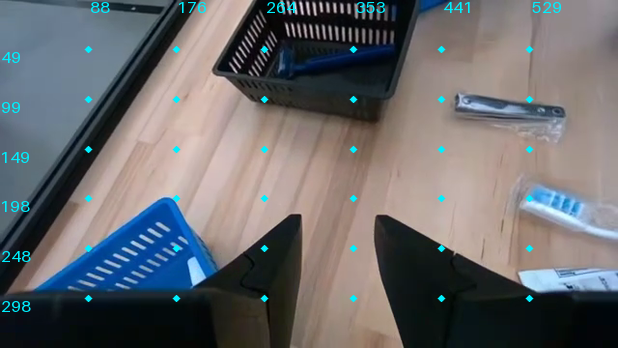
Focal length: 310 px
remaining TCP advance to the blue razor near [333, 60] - 8.8 in
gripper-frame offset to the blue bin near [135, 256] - 5.5 in left; 3.0 in down; 3.8 in forward
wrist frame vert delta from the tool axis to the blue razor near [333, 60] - 2.3 in up
